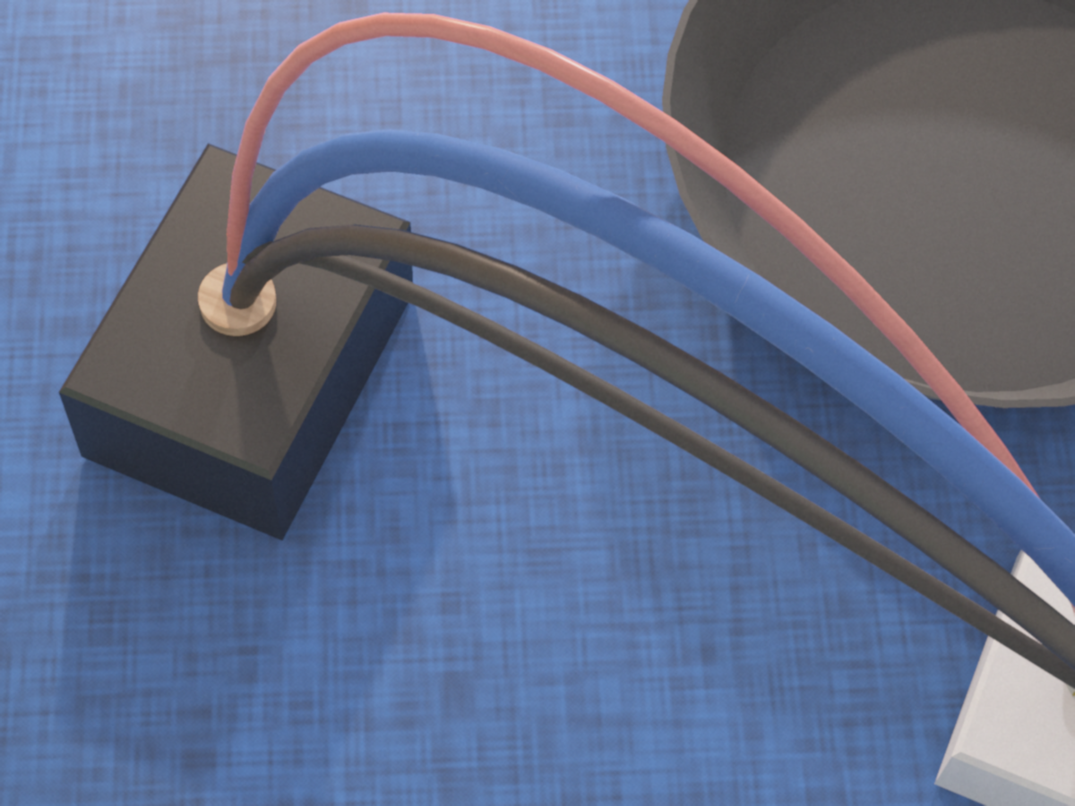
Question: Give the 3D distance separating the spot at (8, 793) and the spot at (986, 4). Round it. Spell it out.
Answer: Forty-eight centimetres.

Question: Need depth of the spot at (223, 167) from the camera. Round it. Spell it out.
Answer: Eighty centimetres.

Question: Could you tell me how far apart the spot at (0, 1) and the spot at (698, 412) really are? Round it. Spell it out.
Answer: Thirty-three centimetres.

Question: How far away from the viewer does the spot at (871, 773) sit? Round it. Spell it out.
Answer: Seventy-six centimetres.

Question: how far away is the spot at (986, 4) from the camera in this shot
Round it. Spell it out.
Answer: Ninety centimetres.

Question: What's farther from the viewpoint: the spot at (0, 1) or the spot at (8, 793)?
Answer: The spot at (0, 1).

